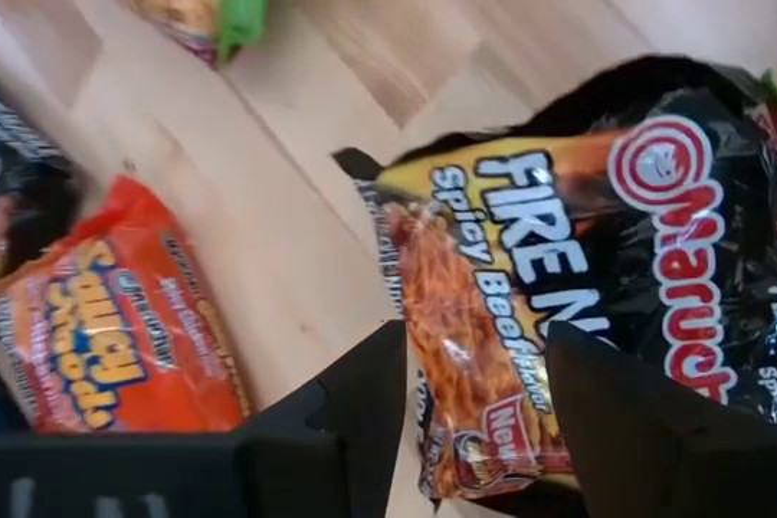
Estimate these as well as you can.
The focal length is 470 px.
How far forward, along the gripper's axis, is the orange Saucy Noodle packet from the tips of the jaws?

8.8 cm

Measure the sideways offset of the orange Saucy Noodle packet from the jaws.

left 16.2 cm

